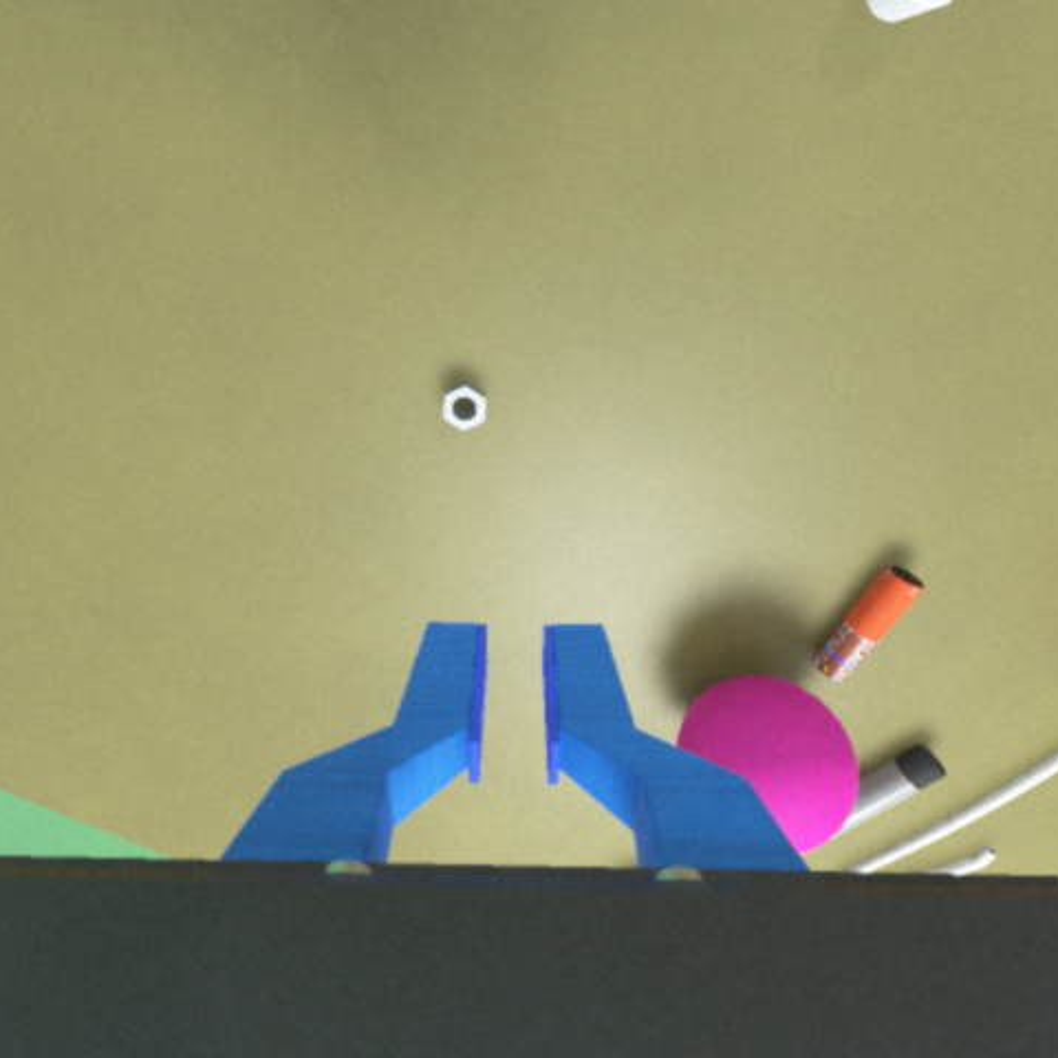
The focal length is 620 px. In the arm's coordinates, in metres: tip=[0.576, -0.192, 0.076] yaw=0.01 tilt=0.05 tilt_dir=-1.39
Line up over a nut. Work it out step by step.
Nut: pixel (455, 413)
Where the gripper would land: (515, 433)
Error right in the picture: about -0.019 m
Error up in the picture: about 0.009 m
Picture right, in the arm's axes = (cos(yaw), sin(yaw)) = (cos(0.01), sin(0.01)) = (1.000, 0.010)
Picture up, in the arm's axes = (-sin(yaw), cos(yaw)) = (-0.010, 1.000)
Move = error right * picture right + error up * picture up = -0.019 * (1.000, 0.010) + 0.009 * (-0.010, 1.000) = (-0.019, 0.009) m
New position = tip + move = (0.576, -0.192) + (-0.019, 0.009) = (0.557, -0.183) m
Distance to move = sqrt((-0.019)^2 + 0.009^2) = 0.021 m
Lined up to begin with (within 0.02 m)? 0.021 >= 0.02, so no
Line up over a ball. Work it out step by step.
Ball: pixel (779, 752)
Where the gripper would land: (515, 433)
Error right in the picture: about 0.094 m
Error up in the picture: about -0.098 m
Picture right, in the arm's axes = (cos(yaw), sin(yaw)) = (cos(0.01), sin(0.01)) = (1.000, 0.010)
Picture up, in the arm's axes = (-sin(yaw), cos(yaw)) = (-0.010, 1.000)
Move = error right * picture right + error up * picture up = 0.094 * (1.000, 0.010) + (-0.098) * (-0.010, 1.000) = (0.095, -0.097) m
New position = tip + move = (0.576, -0.192) + (0.095, -0.097) = (0.671, -0.289) m
Distance to move = sqrt(0.095^2 + (-0.097)^2) = 0.136 m
Lined up to begin with (within 0.02 m)? 0.136 >= 0.02, so no
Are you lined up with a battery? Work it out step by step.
Battery: pixel (867, 622)
Where the gripper would land: (515, 433)
Error right in the picture: about 0.135 m
Error up in the picture: about -0.071 m
Picture right, in the arm's axes = (cos(yaw), sin(yaw)) = (cos(0.01), sin(0.01)) = (1.000, 0.010)
Picture up, in the arm's axes = (-sin(yaw), cos(yaw)) = (-0.010, 1.000)
Move = error right * picture right + error up * picture up = 0.135 * (1.000, 0.010) + (-0.071) * (-0.010, 1.000) = (0.136, -0.070) m
New position = tip + move = (0.576, -0.192) + (0.136, -0.070) = (0.712, -0.262) m
Distance to move = sqrt(0.136^2 + (-0.070)^2) = 0.153 m
Lined up (within 0.02 m)? 0.153 >= 0.02, so no
